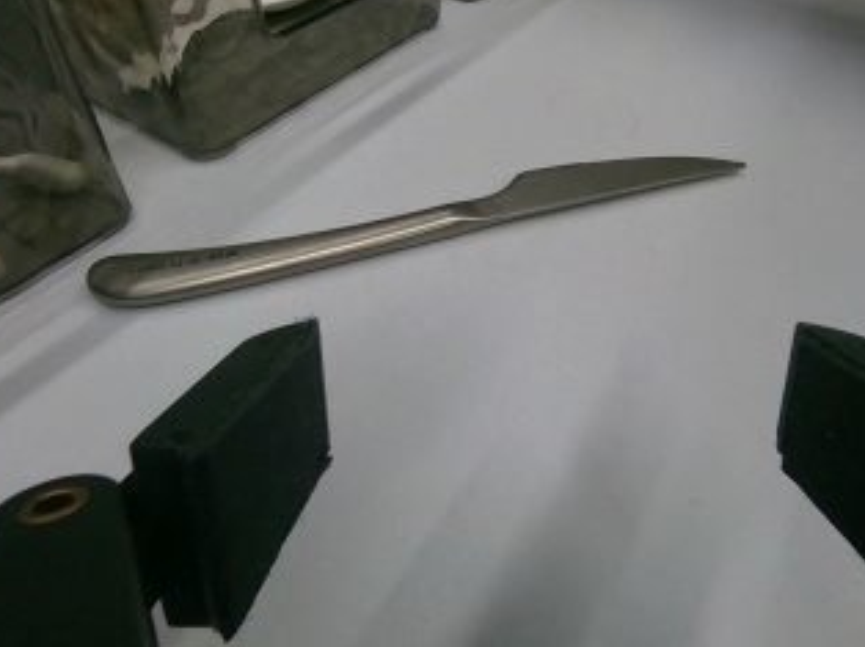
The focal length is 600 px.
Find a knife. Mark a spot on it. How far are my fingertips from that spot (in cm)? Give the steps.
Where the fingertips would meet: pixel (555, 350), depth ≈ 11.2 cm
Knife: pixel (387, 235), depth ≈ 18.7 cm
Ahead = object depth − fingertip depth = 18.7 − 11.2 = 7.5 cm
Right of the fingertips ≈ -4.6 cm
Down from the fingertips ≈ -3.2 cm
Distance = √(ahead² + right² + down²) = √(7.5² + (-4.6)² + (-3.2)²) = 9.4 cm
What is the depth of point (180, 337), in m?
0.16
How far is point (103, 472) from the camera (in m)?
0.13
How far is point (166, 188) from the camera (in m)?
0.20
